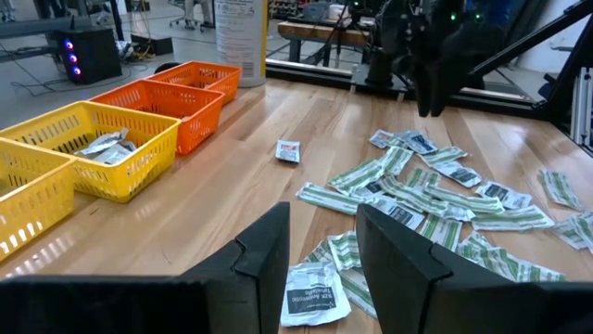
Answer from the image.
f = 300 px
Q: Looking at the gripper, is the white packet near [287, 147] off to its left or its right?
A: left
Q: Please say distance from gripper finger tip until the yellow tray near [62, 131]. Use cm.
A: 40.1
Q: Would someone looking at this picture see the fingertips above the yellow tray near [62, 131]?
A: no
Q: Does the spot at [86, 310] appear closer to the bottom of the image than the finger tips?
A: yes
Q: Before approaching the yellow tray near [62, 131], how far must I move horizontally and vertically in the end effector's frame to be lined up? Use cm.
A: 30.2 to the left, 2.5 down
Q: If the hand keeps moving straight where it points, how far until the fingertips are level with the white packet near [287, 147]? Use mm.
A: 329
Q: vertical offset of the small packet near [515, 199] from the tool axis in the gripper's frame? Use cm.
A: 10.6 down
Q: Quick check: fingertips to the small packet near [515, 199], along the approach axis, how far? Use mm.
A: 239
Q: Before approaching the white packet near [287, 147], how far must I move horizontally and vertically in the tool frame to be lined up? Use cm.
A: 2.7 to the left, 6.5 down
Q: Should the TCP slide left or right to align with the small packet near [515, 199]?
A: right
